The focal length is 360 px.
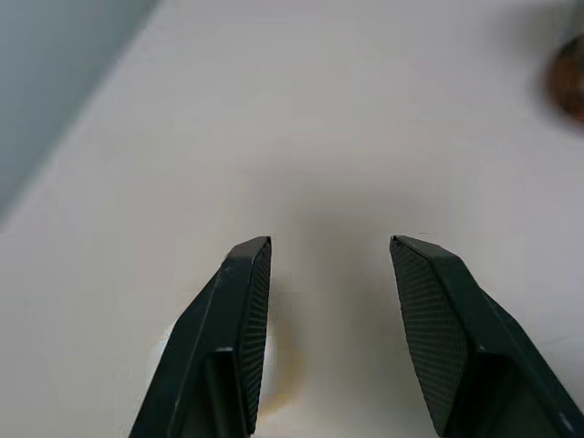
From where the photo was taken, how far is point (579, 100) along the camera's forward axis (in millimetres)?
265

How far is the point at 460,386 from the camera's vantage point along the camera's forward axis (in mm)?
63

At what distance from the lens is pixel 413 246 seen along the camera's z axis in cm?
8.6

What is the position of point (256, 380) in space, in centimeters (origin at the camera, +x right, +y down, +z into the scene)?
(-0.7, 3.2, 7.2)

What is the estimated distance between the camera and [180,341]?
6.3 cm

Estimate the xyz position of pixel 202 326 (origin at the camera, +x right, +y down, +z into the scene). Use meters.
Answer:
(-0.016, 0.019, 0.064)

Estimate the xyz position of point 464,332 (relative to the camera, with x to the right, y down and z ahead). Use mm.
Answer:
(29, 19, 61)

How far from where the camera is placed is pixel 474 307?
65 millimetres

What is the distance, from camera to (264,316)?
8.0cm

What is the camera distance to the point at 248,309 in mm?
67

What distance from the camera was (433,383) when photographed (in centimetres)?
7.3

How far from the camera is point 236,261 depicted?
3.04 inches
